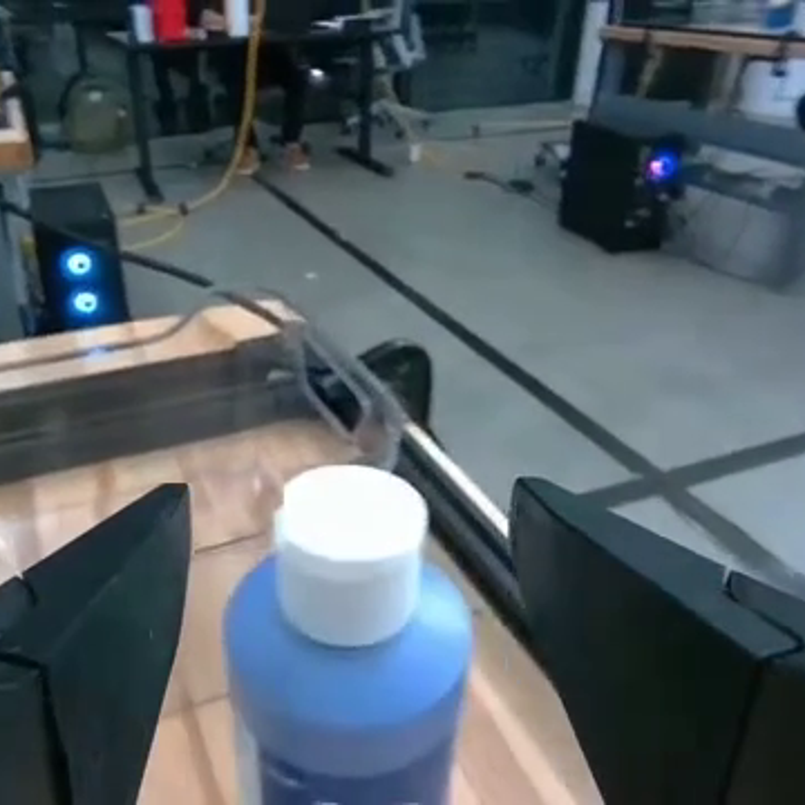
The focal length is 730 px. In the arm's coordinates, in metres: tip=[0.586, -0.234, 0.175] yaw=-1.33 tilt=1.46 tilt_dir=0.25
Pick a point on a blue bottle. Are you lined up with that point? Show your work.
Blue bottle: pixel (347, 638)
Going straight down, the gripper lands at: (370, 709)
Gap right in the picture ≈ -0.003 m
Gap up in the picture ≈ 0.008 m
Picture right, in the arm's axes = (cos(yaw), sin(yaw)) = (cos(-1.33), sin(-1.33)) = (0.238, -0.971)
Picture up, in the arm's axes = (-sin(yaw), cos(yaw)) = (0.971, 0.238)
Move = gap right * picture right + gap up * picture up = -0.003 * (0.238, -0.971) + 0.008 * (0.971, 0.238) = (0.007, 0.005) m
New position = tip + move = (0.586, -0.234) + (0.007, 0.005) = (0.593, -0.229) m
Length of the move = sqrt(0.007^2 + 0.005^2) = 0.009 m
Lined up (within 0.02 m)? 0.009 < 0.02, so yes
